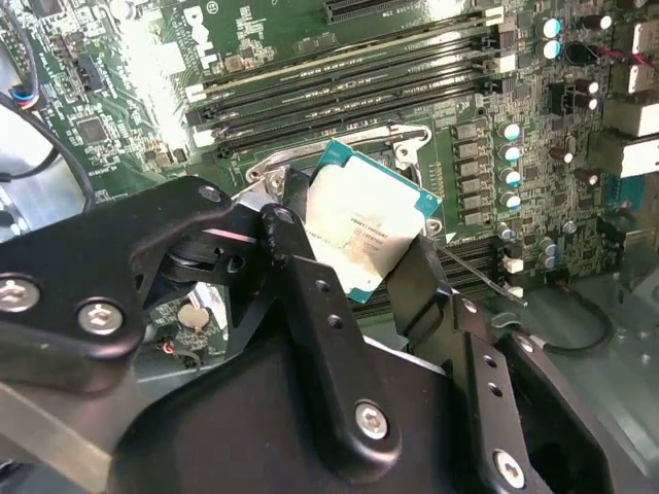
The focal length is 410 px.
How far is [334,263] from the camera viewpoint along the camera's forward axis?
0.491 feet

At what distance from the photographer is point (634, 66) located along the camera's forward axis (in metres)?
0.194

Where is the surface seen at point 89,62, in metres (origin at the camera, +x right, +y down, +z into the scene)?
(-0.117, -0.090, 0.197)

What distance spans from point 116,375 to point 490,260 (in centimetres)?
23.7

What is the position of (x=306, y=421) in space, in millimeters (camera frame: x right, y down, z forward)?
(-3, 29, 65)

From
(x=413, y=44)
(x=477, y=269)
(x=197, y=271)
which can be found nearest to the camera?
(x=197, y=271)

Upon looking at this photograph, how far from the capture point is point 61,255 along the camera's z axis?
0.067 m

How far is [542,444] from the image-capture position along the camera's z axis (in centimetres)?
9.6

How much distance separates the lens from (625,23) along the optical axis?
7.48 inches

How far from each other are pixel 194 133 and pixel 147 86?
0.031 m

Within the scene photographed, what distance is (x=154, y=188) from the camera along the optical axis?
0.095 metres

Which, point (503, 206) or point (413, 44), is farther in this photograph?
point (503, 206)

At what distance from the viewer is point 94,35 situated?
192 millimetres

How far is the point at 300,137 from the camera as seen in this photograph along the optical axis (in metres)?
0.217

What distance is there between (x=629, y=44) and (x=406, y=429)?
0.217m

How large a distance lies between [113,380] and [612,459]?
0.320 ft

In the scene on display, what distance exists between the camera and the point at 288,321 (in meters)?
0.081

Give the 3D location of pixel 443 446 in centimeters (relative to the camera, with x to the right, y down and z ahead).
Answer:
(2.1, 3.7, 7.3)

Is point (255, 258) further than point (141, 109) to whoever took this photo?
No

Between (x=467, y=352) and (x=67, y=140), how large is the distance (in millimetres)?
224

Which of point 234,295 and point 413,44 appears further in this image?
point 413,44

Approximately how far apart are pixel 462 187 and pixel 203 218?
0.562 feet

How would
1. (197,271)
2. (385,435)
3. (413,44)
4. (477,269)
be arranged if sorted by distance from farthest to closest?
(477,269), (413,44), (197,271), (385,435)
